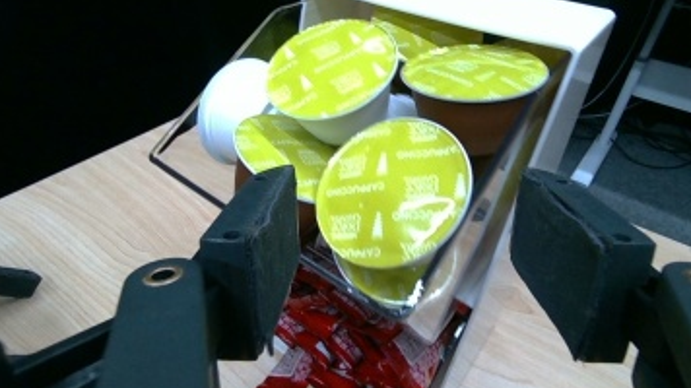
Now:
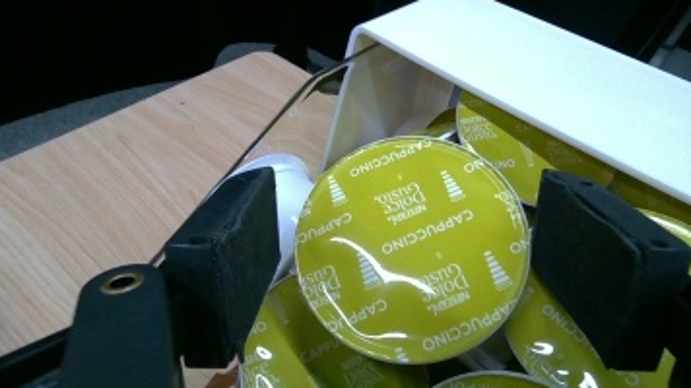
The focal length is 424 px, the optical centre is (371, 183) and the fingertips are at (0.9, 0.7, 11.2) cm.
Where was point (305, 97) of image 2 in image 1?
[274, 23]
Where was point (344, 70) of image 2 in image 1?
[300, 7]
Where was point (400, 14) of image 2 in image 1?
out of view
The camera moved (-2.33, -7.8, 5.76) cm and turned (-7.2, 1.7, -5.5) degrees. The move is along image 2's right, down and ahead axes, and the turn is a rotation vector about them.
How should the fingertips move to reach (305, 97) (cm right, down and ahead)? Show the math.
Match in image 1: (274, 23)
Lens distortion: small
Corrected for the turn = (274, 23) rotated by (7.2, -1.7, 5.5) degrees = (274, -53)
Parallax in y = -53 - 97 = -150 px
Pixels from centre = -53 - 183 = -236 px
Depth = (focal length * move down - pixels from centre * move ahead) / parallax = (424 * (-7.8) - (-236) * 5.76) / (-150) = (-3307.2 - (-1359.36)) / (-150) = -1947.84 / (-150) = 13.0 cm
Right of the camera = (x - centre x) * depth / focal length = (305 - 371) * 13.0 / 424 = -2.0 cm
Down from the camera = (y - centre y) * depth / focal length = (97 - 183) * 13.0 / 424 = -2.6 cm
From the fingertips = (right, down, depth) - fingertips = (-2.0, -2.6, 13.0) - (0.9, 0.7, 11.2) = (-2.9, -3.3, 1.8) cm
Would the fingertips close on that exact spot? no
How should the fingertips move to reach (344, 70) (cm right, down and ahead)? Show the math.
Match in image 1: (300, 7)
Lens distortion: small
Corrected for the turn = (300, 7) rotated by (7.2, -1.7, 5.5) degrees = (303, -68)
Parallax in y = -68 - 70 = -138 px
Pixels from centre = -68 - 183 = -251 px
Depth = (focal length * move down - pixels from centre * move ahead) / parallax = (424 * (-7.8) - (-251) * 5.76) / (-138) = (-3307.2 - (-1445.76)) / (-138) = -1861.44 / (-138) = 13.5 cm
Right of the camera = (x - centre x) * depth / focal length = (344 - 371) * 13.5 / 424 = -0.9 cm
Down from the camera = (y - centre y) * depth / focal length = (70 - 183) * 13.5 / 424 = -3.6 cm
From the fingertips = (right, down, depth) - fingertips = (-0.9, -3.6, 13.5) - (0.9, 0.7, 11.2) = (-1.8, -4.3, 2.3) cm
Would the fingertips close on that exact spot? no
